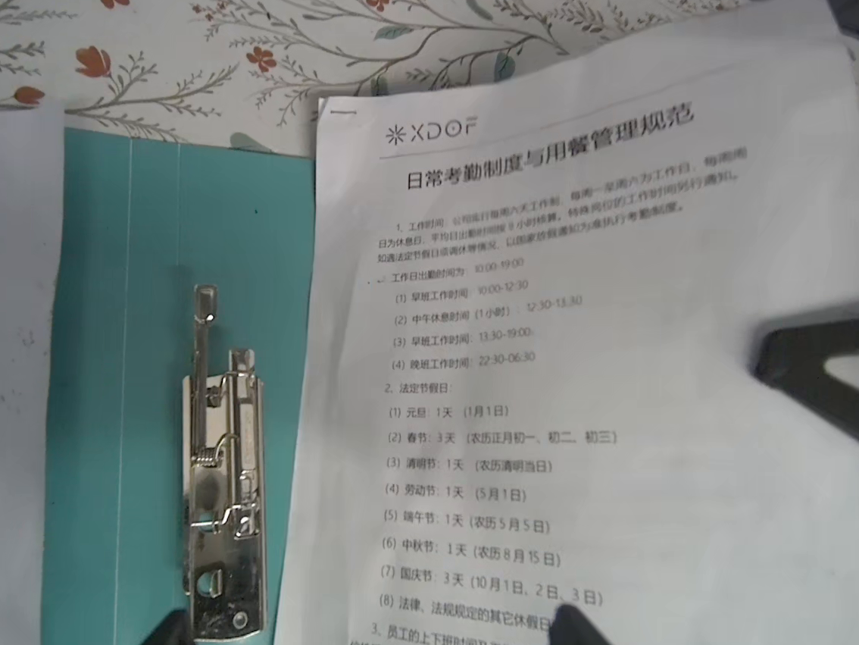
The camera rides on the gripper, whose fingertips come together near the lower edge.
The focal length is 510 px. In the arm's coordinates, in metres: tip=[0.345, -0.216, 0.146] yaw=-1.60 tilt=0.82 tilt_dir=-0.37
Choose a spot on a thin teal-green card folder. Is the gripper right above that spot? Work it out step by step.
Thin teal-green card folder: pixel (176, 217)
Spot straight below the gripper: (260, 571)
Error right in the picture ≈ -0.046 m
Error up in the picture ≈ 0.142 m
Picture right, in the arm's axes = (cos(yaw), sin(yaw)) = (cos(-1.60), sin(-1.60)) = (-0.029, -1.000)
Picture up, in the arm's axes = (-sin(yaw), cos(yaw)) = (1.000, -0.029)
Move = error right × picture right + error up × picture up = -0.046 × (-0.029, -1.000) + 0.142 × (1.000, -0.029) = (0.143, 0.042) m
New position = tip + move = (0.345, -0.216) + (0.143, 0.042) = (0.488, -0.174) m
Distance to move = √(0.143² + 0.042²) = 0.149 m
Lined up (within 0.02 m)? 0.149 ≥ 0.02, so no
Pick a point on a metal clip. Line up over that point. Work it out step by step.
Metal clip: pixel (221, 399)
Spot straight below the gripper: (260, 571)
Error right in the picture ≈ -0.021 m
Error up in the picture ≈ 0.063 m
Picture right, in the arm's axes = (cos(yaw), sin(yaw)) = (cos(-1.60), sin(-1.60)) = (-0.029, -1.000)
Picture up, in the arm's axes = (-sin(yaw), cos(yaw)) = (1.000, -0.029)
Move = error right × picture right + error up × picture up = -0.021 × (-0.029, -1.000) + 0.063 × (1.000, -0.029) = (0.064, 0.019) m
New position = tip + move = (0.345, -0.216) + (0.064, 0.019) = (0.409, -0.197) m
Distance to move = √(0.064² + 0.019²) = 0.067 m
Already lined up (within 0.02 m)? 0.067 ≥ 0.02, so no
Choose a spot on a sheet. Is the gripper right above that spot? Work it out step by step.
Sheet: pixel (575, 226)
Spot straight below the gripper: (260, 571)
Error right in the picture ≈ 0.104 m
Error up in the picture ≈ 0.122 m
Picture right, in the arm's axes = (cos(yaw), sin(yaw)) = (cos(-1.60), sin(-1.60)) = (-0.029, -1.000)
Picture up, in the arm's axes = (-sin(yaw), cos(yaw)) = (1.000, -0.029)
Move = error right × picture right + error up × picture up = 0.104 × (-0.029, -1.000) + 0.122 × (1.000, -0.029) = (0.119, -0.108) m
New position = tip + move = (0.345, -0.216) + (0.119, -0.108) = (0.464, -0.324) m
Distance to move = √(0.119² + (-0.108)²) = 0.161 m
Lined up (within 0.02 m)? 0.161 ≥ 0.02, so no
